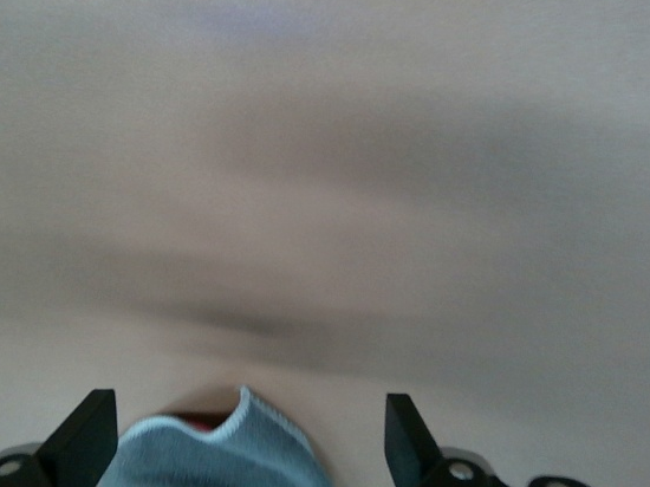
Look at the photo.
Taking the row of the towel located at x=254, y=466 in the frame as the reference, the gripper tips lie above it.
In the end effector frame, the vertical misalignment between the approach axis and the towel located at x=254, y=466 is 0.070m down.
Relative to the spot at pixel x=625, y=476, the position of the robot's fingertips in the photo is higher.
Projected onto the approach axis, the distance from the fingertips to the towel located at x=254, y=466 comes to 0.067m.
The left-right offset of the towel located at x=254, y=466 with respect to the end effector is 0.005m to the left.
